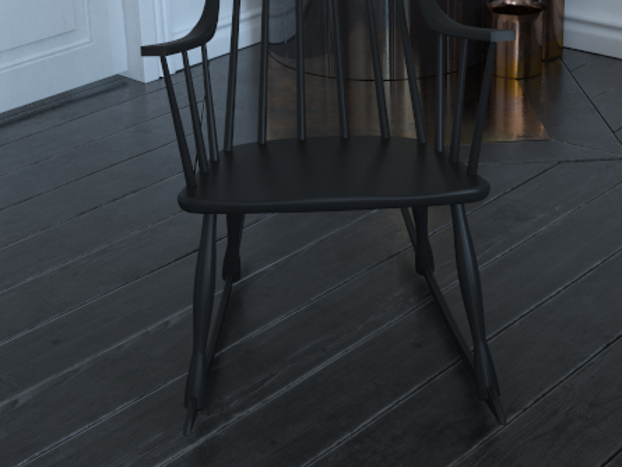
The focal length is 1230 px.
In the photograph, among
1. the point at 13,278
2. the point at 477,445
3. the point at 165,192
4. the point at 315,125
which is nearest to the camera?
the point at 477,445

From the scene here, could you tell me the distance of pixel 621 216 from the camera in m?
2.82

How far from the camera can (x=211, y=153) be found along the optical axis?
7.46 feet

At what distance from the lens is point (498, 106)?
3.44 m

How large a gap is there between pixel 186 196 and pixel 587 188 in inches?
49.7

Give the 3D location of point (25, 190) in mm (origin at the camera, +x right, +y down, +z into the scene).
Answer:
(-706, -104, 3030)

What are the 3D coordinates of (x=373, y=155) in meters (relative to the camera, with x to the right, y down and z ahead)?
(0.12, -0.14, 2.28)

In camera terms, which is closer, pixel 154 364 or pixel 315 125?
pixel 154 364

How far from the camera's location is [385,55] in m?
3.63

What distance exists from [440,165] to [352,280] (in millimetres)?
480

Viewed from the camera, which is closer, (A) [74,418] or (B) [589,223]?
(A) [74,418]

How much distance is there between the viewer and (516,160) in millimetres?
3113

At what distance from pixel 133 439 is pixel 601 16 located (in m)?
2.29

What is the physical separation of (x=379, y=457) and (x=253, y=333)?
445 mm

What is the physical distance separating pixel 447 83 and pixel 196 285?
1739 millimetres

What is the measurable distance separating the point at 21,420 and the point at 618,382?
104 centimetres

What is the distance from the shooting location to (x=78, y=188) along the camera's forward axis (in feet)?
9.97

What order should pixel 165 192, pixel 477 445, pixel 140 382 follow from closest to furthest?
pixel 477 445
pixel 140 382
pixel 165 192

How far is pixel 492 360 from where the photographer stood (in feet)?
7.58

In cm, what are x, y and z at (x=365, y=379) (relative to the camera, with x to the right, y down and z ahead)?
(10, 26, 226)

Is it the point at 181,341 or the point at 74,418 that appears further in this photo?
the point at 181,341

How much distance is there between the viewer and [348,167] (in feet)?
7.19

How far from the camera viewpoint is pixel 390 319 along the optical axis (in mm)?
2443
